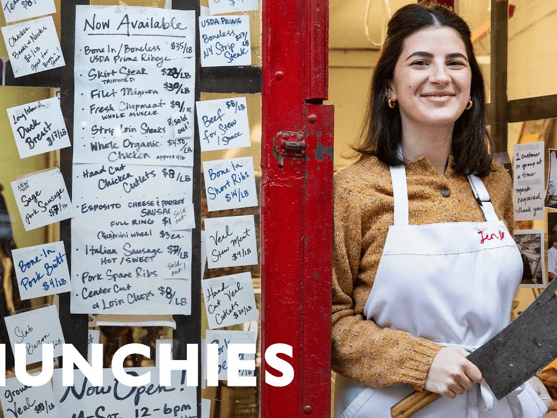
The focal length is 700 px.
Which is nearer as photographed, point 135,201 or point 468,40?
point 135,201

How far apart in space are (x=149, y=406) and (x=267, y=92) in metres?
0.88

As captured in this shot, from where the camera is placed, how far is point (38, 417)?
1.84m

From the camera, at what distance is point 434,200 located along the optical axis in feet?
6.65

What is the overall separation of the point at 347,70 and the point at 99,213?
2548mm

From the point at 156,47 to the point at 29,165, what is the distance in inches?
17.6

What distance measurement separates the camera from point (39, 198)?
1828mm

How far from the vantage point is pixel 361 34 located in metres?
4.33

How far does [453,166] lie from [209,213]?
0.78 m

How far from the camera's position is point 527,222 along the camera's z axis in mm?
2882

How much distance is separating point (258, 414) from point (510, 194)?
1.06m

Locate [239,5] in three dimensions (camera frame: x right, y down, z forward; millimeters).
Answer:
(-103, -543, 1884)

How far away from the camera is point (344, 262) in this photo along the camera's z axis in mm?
1938

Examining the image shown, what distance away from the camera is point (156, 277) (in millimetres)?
1862

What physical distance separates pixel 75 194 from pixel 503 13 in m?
2.11

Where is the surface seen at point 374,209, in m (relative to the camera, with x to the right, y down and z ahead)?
(0.27, 0.00, 1.96)

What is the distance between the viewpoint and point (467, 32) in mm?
2185

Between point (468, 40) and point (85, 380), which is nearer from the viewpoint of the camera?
point (85, 380)

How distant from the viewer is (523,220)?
289 centimetres

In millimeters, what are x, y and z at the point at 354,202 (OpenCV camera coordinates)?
(210, -17, 1946)
